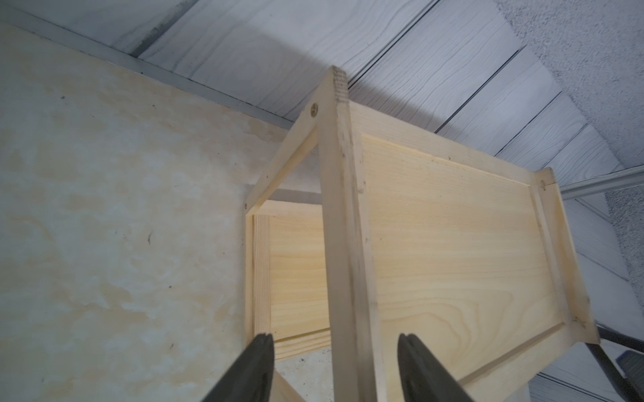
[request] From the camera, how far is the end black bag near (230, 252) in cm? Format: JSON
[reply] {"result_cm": null}
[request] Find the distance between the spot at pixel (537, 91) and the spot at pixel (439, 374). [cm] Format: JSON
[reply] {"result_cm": 42}
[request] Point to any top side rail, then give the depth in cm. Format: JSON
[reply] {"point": [349, 278], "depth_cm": 9}
